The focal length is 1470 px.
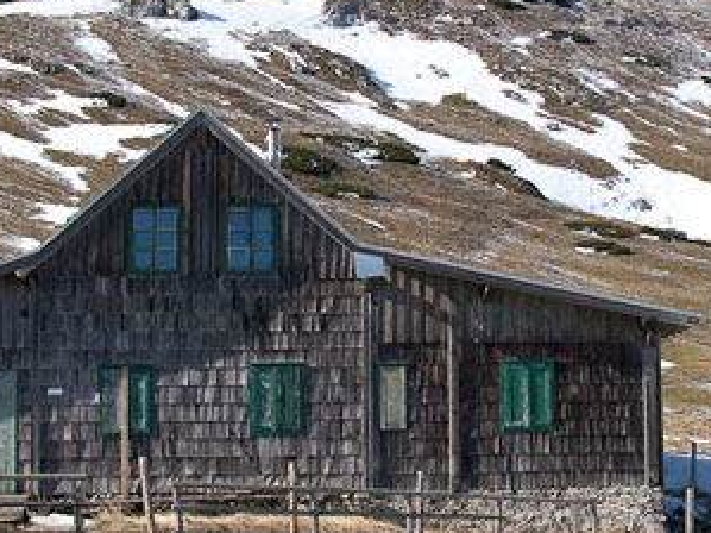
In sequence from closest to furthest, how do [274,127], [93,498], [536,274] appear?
[93,498], [274,127], [536,274]

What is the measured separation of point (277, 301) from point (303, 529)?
481cm

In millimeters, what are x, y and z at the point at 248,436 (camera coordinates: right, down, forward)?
(-2161, 3449, 29885)

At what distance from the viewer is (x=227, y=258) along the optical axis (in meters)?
30.5

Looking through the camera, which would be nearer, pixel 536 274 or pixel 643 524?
pixel 643 524

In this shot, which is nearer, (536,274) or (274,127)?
(274,127)

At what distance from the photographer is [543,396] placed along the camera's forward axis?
30049mm

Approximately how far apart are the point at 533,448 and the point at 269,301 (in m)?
6.21

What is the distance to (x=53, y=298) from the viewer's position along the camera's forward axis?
1196 inches

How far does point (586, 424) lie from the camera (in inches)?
1180

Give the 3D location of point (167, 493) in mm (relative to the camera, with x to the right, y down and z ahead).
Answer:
(-3699, 4485, 29177)

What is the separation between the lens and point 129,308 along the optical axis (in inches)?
1192

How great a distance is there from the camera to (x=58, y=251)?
99.5 ft

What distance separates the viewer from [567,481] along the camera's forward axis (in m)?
29.8

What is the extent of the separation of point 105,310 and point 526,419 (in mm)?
8908

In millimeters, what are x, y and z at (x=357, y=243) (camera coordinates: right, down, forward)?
(57, -471, 30630)

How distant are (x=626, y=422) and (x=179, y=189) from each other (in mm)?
10452

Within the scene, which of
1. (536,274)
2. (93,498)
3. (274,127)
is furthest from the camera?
(536,274)

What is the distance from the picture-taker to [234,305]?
30.3 meters

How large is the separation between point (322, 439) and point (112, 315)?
4982 millimetres

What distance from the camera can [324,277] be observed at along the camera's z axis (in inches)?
1202

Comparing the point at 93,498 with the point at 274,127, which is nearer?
the point at 93,498

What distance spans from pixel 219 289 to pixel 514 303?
241 inches
